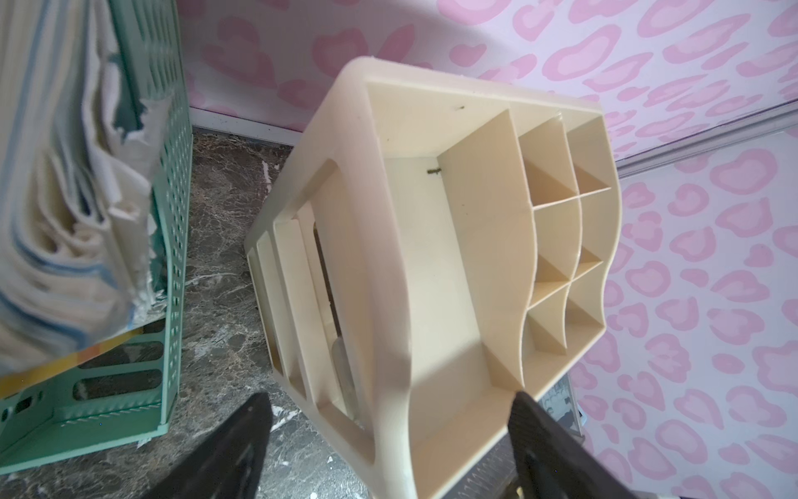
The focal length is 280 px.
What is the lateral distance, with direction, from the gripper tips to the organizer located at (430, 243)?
right by 0.024 m
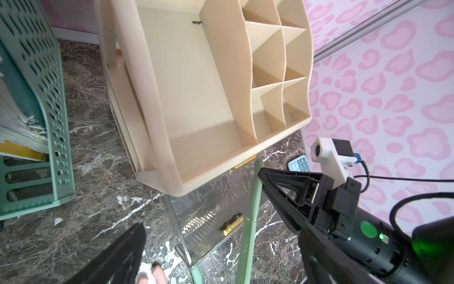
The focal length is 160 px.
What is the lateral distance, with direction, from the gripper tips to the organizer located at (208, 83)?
left by 0.013 m
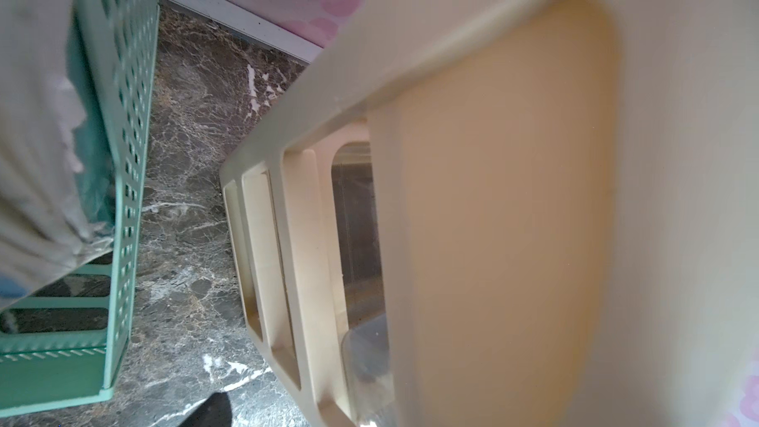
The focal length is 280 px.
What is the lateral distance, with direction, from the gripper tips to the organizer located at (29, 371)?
left by 0.195 m
